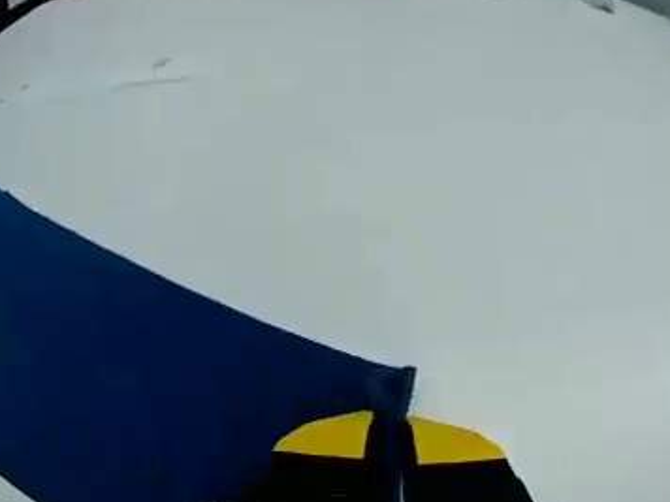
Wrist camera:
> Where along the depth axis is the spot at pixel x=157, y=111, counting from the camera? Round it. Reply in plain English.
25 cm, roughly.
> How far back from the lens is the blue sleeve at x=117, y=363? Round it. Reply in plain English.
Depth: 14 cm.
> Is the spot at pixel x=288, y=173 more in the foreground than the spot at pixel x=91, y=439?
No.
